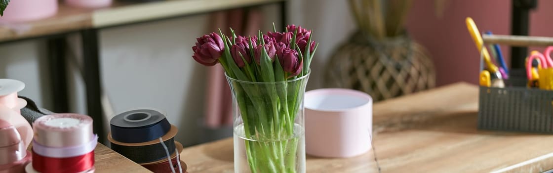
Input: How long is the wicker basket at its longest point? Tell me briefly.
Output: Somewhere around 1 foot.
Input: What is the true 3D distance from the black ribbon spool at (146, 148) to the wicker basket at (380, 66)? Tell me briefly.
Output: approx 5 feet
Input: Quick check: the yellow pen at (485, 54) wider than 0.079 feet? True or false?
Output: False
